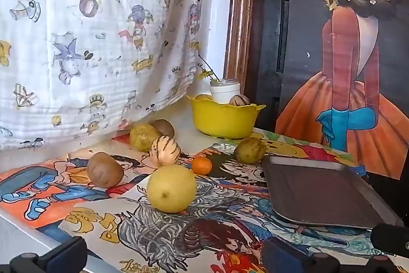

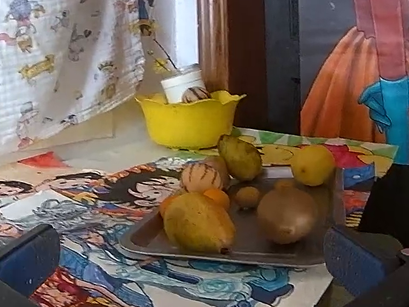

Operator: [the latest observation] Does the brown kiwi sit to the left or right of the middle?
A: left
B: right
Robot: B
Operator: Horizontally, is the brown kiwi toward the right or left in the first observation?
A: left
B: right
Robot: A
